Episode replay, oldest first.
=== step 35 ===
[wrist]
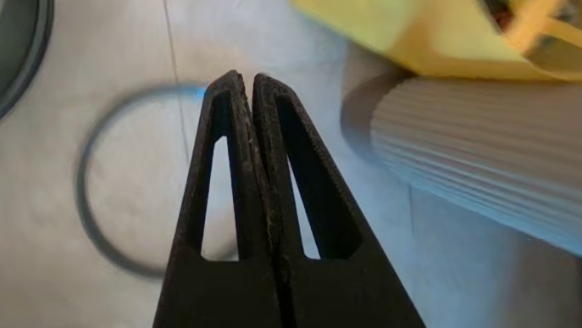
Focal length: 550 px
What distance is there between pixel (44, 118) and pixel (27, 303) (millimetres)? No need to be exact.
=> Estimated: 241 millimetres.
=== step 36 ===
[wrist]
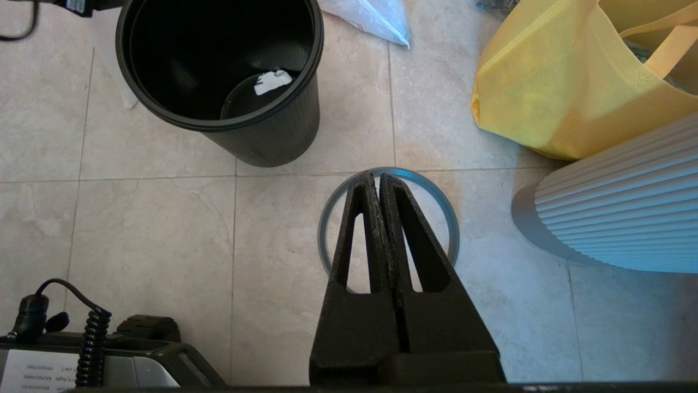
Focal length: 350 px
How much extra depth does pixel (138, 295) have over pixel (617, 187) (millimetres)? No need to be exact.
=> Pixel (138, 295) sits 247 millimetres further back.
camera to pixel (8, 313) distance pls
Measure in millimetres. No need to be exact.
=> The camera is 622 millimetres from pixel (8, 313).
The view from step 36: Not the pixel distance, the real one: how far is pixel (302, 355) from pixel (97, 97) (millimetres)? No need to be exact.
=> It comes to 657 millimetres.
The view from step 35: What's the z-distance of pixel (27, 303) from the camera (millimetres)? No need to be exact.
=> I'd say 662 millimetres.
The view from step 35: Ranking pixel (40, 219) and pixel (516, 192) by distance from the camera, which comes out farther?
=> Pixel (40, 219) is more distant.
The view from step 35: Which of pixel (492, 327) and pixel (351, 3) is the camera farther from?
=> Pixel (492, 327), by depth.
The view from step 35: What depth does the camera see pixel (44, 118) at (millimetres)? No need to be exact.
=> About 627 millimetres.
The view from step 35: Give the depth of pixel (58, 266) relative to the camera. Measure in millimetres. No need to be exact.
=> Around 666 millimetres.
